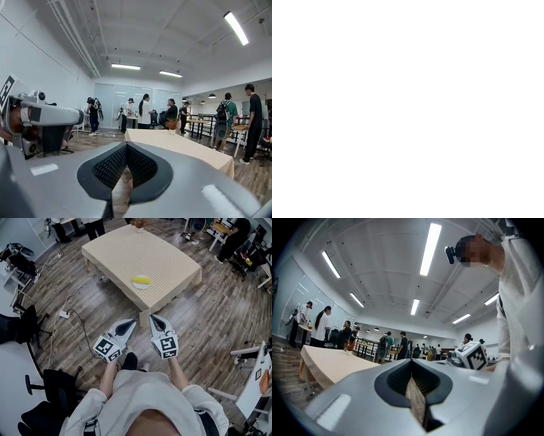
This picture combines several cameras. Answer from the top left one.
Depth to the table near x=181, y=146, please. Answer in m.
Answer: approximately 0.81 meters
Estimate the distance that separates the surface at x=174, y=74 and the table near x=181, y=146. Answer in m.
Answer: approximately 3.42 meters
Tell me the distance from the viewpoint to the surface at x=137, y=105. Answer in m.
Answer: approximately 4.25 meters
Relative to the camera, is the surface at x=155, y=76 farther off than the surface at x=174, y=39? Return a boolean.
Answer: true
